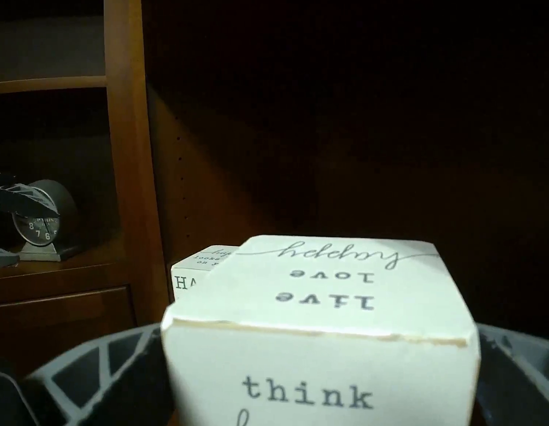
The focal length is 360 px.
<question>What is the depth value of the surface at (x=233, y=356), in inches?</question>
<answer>3.0in.</answer>
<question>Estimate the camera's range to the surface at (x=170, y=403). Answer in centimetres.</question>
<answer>8.6cm.</answer>
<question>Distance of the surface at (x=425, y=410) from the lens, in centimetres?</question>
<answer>6.9cm.</answer>
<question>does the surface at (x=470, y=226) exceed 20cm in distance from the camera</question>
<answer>Yes.</answer>
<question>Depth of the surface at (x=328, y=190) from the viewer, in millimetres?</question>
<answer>627mm.</answer>
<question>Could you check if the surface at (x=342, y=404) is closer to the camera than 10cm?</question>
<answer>Yes.</answer>
